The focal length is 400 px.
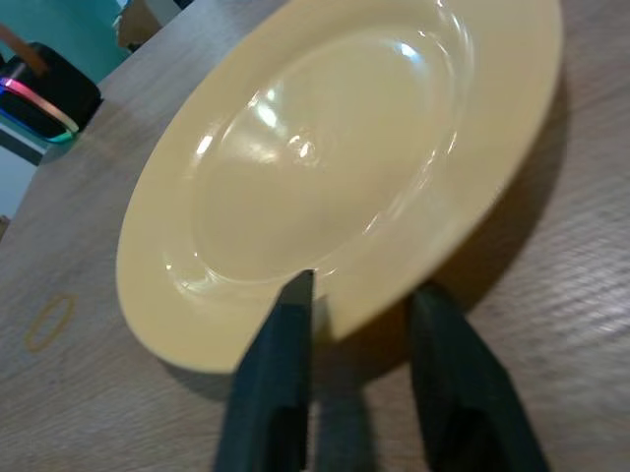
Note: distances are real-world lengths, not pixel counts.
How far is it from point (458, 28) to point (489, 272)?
8.8 centimetres

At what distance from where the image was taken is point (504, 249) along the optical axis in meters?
0.104

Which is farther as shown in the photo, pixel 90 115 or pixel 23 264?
pixel 90 115

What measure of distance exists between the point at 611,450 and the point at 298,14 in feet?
0.706

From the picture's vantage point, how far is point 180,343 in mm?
139

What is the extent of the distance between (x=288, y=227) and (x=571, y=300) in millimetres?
96

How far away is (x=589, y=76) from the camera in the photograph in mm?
115

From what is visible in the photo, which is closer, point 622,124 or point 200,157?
point 622,124

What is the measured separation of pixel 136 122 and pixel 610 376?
38.3 centimetres

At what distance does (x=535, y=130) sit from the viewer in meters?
0.094

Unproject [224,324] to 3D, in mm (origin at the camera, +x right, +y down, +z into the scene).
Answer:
(-31, 33, 137)

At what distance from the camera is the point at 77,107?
44.3 cm

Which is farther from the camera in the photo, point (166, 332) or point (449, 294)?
point (166, 332)

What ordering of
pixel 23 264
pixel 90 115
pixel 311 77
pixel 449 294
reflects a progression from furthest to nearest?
1. pixel 90 115
2. pixel 23 264
3. pixel 311 77
4. pixel 449 294

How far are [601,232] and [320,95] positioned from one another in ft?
0.415

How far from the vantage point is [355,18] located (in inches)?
7.22

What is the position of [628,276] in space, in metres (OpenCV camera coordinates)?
(0.068, 0.010, 0.086)

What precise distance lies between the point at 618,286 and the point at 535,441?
45 millimetres

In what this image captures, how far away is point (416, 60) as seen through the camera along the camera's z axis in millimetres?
151

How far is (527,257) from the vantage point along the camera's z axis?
0.100m

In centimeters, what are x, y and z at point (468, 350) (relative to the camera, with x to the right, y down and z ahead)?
(2.9, 2.3, 7.4)

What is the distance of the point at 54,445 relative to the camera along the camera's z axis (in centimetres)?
17.6

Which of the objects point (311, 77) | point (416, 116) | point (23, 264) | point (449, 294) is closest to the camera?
point (449, 294)
